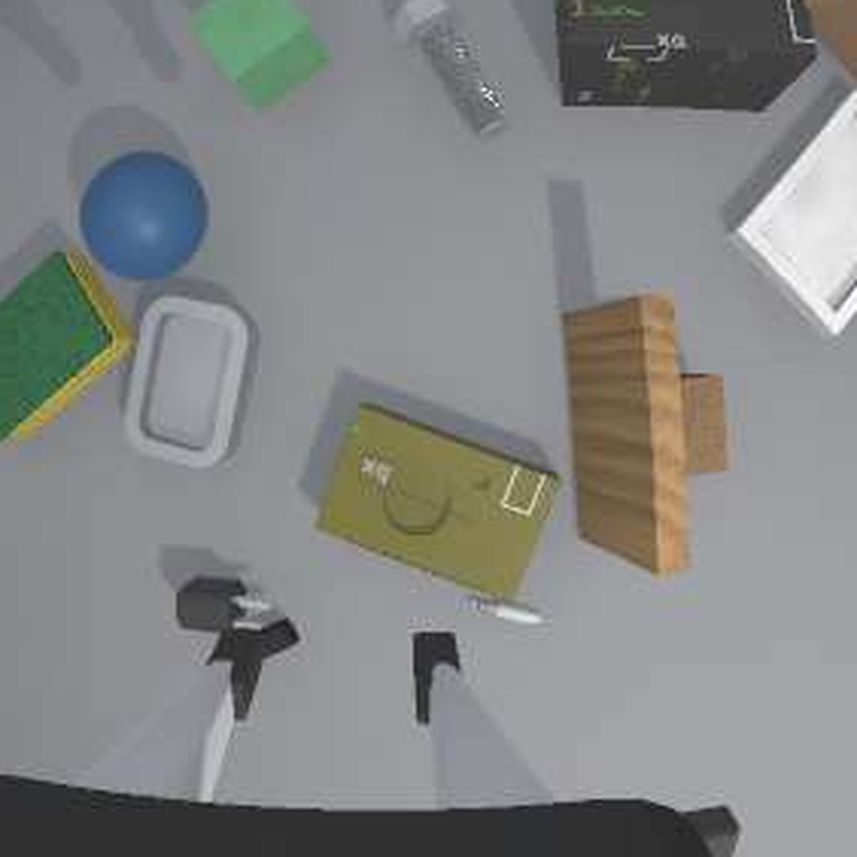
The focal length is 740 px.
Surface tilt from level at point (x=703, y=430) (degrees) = 0
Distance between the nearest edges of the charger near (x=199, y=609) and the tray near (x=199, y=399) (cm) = 6.1
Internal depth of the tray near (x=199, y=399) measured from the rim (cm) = 1.1
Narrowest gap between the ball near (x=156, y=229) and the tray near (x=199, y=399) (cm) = 1.0
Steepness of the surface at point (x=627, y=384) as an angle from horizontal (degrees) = 73
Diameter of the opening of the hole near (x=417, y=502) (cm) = 3.2
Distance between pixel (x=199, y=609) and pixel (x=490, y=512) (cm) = 15.4
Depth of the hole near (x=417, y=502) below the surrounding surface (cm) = 0.6
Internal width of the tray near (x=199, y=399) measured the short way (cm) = 4.3
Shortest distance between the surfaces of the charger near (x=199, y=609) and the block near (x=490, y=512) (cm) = 5.0
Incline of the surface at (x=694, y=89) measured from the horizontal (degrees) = 90
